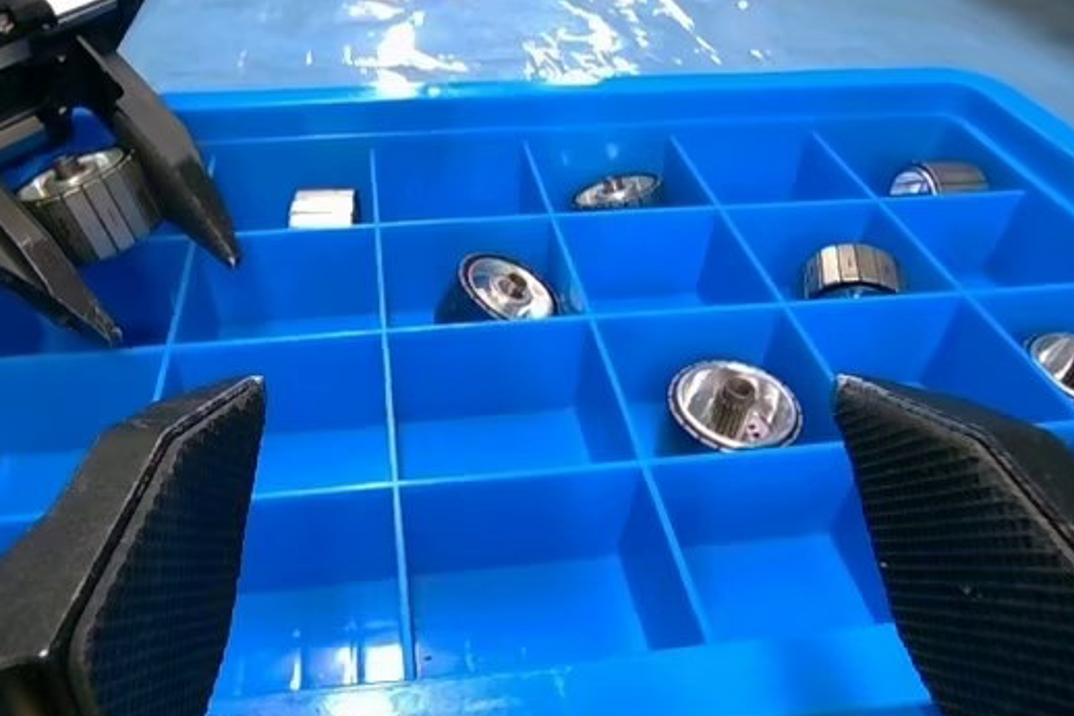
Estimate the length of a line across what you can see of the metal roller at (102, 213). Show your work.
True span ≈ 2.8 cm
Edge pixels: (60, 157), (128, 247)
Span in pixels = √((128 - 60)² + (247 - 157)²) = 113 px
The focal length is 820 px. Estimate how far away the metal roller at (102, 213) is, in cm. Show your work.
Distance from the camera = focal length · true span / span in pixels = 820 · 2.8 / 113 = 20.3 cm
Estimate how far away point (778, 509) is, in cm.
19.0
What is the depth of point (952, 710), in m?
0.079
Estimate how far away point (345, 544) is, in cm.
17.9
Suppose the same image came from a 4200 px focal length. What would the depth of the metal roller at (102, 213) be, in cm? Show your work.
Distance from the camera = focal length · true span / span in pixels = 4200 · 2.8 / 113 = 104.1 cm
